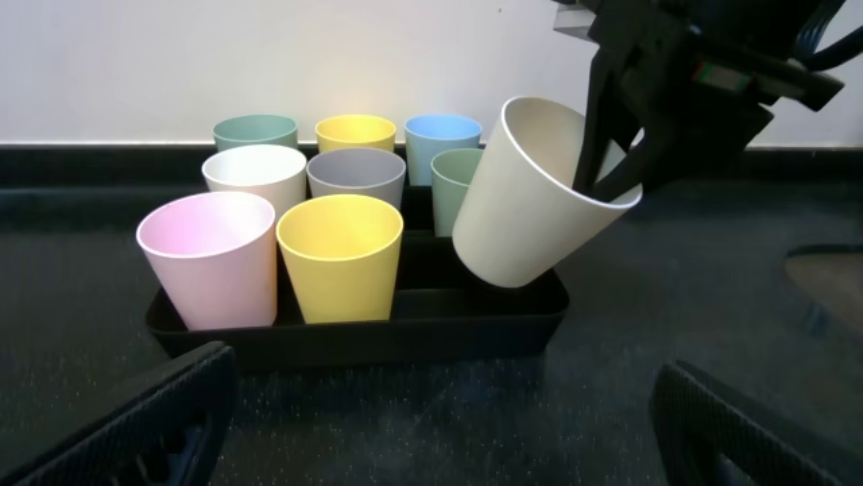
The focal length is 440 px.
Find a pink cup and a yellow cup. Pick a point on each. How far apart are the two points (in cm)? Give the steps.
Pink cup: pixel (208, 235), depth: about 28.4 cm
Yellow cup: pixel (337, 230), depth: about 29.5 cm
Difference in the image plane: about 8.3 cm
Depth difference = 29.5 - 28.4 = 1.1 cm
Straight-line distance = sqrt(difference in the image plane^2 + depth difference^2) = sqrt(8.3^2 + 1.1^2) = 8.4 cm
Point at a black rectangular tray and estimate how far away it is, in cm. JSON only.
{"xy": [460, 319], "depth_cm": 26.0}
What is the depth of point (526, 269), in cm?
23.4
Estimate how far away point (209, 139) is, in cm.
47.2
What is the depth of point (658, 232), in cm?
44.8
